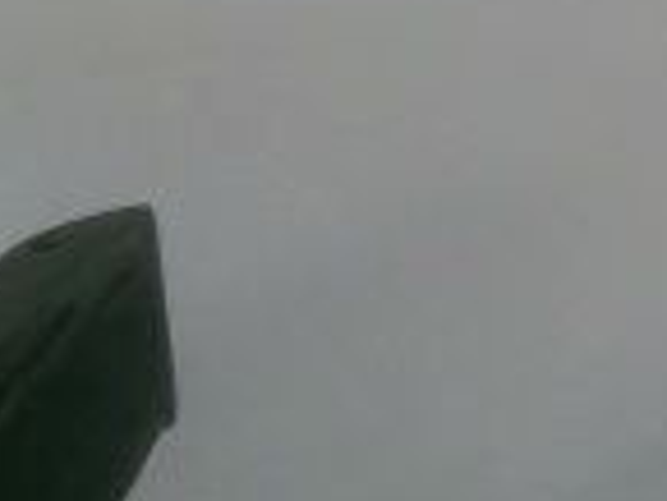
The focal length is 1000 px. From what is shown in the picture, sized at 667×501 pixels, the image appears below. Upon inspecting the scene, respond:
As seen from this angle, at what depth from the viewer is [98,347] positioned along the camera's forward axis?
0.083 m

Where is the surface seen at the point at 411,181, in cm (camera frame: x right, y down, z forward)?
(1.7, -1.4, 20.7)

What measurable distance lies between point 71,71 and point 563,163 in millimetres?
115

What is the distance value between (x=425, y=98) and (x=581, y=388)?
0.269ft

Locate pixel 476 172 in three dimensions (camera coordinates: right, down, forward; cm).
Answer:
(3.0, -1.6, 20.7)

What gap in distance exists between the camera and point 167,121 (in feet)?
0.740

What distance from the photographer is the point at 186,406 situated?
0.177 metres

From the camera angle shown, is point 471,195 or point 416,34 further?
point 416,34

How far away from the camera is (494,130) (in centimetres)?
21.5

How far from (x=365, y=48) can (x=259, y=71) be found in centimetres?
2.6

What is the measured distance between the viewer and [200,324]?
18.8cm

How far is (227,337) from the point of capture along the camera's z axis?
0.185 m

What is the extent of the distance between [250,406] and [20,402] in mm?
104

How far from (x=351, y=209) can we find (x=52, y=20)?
0.327ft

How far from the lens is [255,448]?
0.170 m

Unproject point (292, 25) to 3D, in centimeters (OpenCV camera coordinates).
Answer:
(-0.9, -5.5, 24.5)

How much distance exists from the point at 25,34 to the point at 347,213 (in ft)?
0.329

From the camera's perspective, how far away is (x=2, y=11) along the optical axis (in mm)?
258

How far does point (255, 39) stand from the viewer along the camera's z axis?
243 mm
